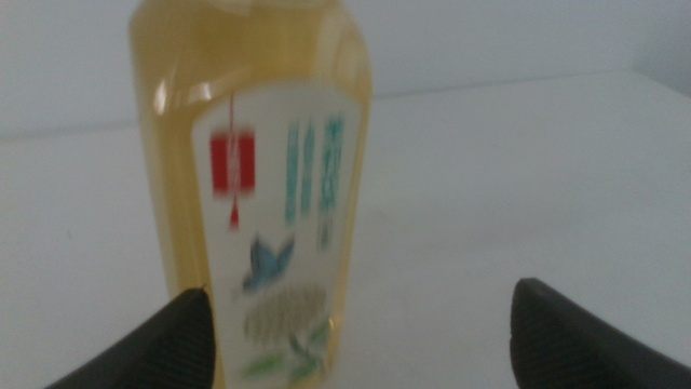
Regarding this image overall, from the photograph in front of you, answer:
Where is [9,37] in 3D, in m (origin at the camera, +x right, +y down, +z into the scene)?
(-0.195, -0.091, 0.278)

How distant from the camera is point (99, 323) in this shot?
21.4 cm

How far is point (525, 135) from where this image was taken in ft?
1.256

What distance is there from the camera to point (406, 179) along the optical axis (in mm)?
320

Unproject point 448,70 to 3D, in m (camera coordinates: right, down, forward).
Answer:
(0.084, -0.109, 0.422)

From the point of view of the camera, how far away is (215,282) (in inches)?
6.82

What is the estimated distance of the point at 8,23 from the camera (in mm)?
274

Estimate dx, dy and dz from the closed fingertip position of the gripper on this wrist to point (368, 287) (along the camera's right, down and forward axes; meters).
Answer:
(0.005, 0.017, 0.124)

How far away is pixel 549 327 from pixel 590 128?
0.350 m

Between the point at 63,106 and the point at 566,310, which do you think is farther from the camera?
the point at 63,106

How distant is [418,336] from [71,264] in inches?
6.70

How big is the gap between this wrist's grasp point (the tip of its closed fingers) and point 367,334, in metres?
0.107

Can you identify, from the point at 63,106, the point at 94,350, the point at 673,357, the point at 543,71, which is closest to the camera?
the point at 94,350

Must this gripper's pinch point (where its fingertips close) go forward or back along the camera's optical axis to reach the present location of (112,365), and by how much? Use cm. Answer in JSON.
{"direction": "back", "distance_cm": 3.8}

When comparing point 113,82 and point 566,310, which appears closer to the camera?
point 566,310

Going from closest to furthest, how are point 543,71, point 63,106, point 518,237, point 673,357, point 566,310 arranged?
point 566,310, point 673,357, point 518,237, point 63,106, point 543,71

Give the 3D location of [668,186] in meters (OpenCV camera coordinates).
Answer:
(0.221, -0.007, 0.341)

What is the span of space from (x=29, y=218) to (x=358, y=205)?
0.588 ft

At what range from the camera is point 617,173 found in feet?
1.143

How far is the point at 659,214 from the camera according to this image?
1.028ft

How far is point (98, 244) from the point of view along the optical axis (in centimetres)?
25.1

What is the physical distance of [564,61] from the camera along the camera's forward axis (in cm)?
47.0

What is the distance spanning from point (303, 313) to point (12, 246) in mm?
165

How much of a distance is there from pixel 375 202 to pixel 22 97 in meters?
0.226

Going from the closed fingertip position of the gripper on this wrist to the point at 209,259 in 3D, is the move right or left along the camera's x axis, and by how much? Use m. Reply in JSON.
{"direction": "left", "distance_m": 0.057}

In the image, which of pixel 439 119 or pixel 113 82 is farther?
pixel 439 119

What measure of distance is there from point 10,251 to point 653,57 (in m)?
0.590
